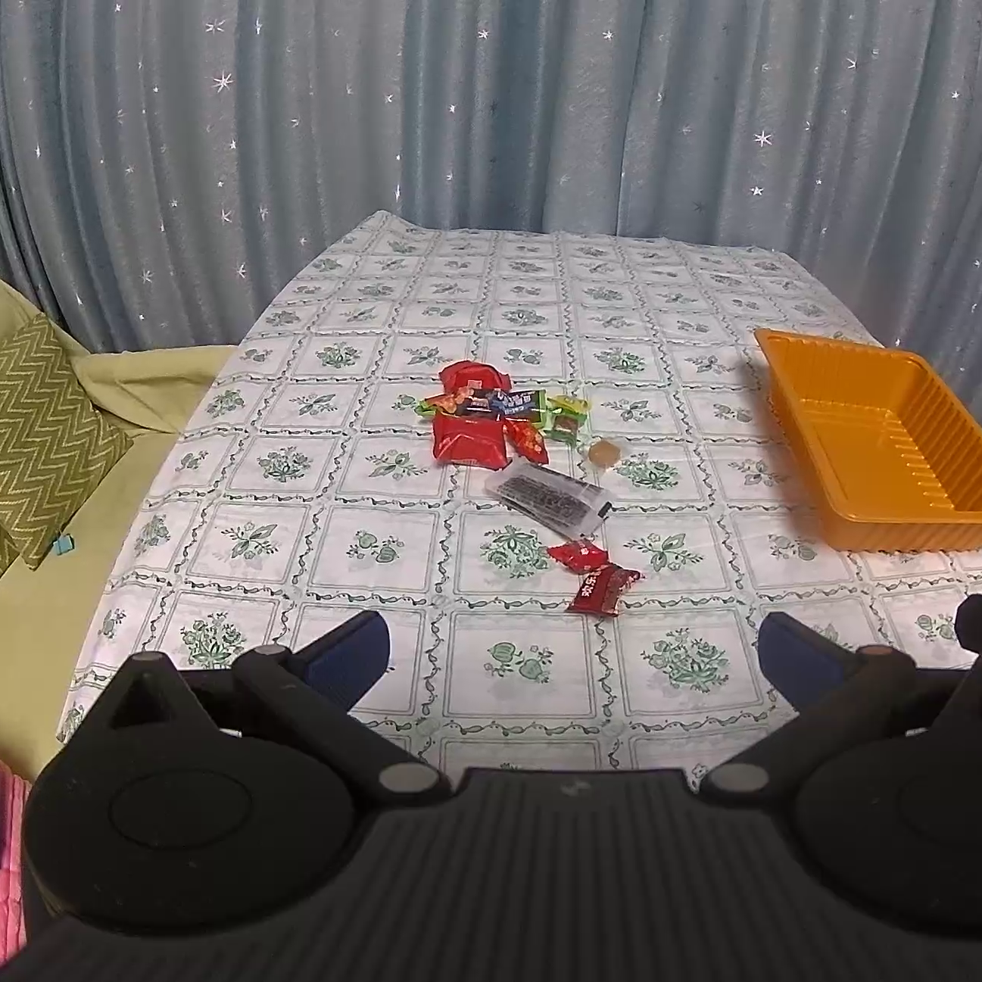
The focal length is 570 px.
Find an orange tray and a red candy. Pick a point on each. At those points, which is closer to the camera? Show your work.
Orange tray: pixel (898, 466), depth ≈ 49.0 cm
Red candy: pixel (582, 555), depth ≈ 37.5 cm
Compare the depths: 37.5 < 49.0
Answer: red candy
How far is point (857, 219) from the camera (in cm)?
98.0
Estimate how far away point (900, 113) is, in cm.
80.6
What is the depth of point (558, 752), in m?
0.279
